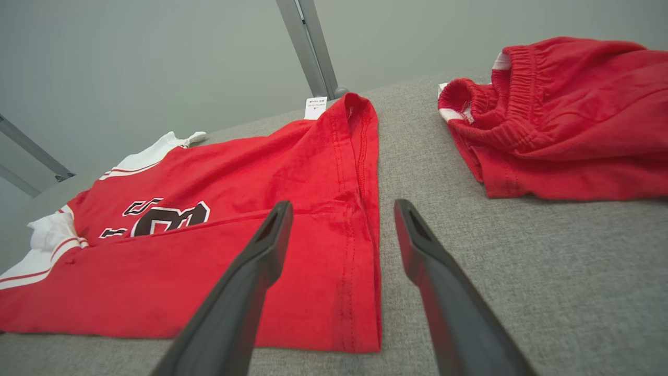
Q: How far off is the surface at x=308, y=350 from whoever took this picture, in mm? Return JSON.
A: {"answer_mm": 134}
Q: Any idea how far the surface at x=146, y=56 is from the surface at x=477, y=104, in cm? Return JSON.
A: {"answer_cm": 66.2}
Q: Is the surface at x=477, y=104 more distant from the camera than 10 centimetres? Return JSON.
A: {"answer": true}
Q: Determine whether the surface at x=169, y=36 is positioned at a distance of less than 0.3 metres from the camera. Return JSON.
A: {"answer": false}
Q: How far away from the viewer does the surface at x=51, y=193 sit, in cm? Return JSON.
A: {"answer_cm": 41.1}
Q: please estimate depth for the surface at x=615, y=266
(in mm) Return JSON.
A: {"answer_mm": 122}
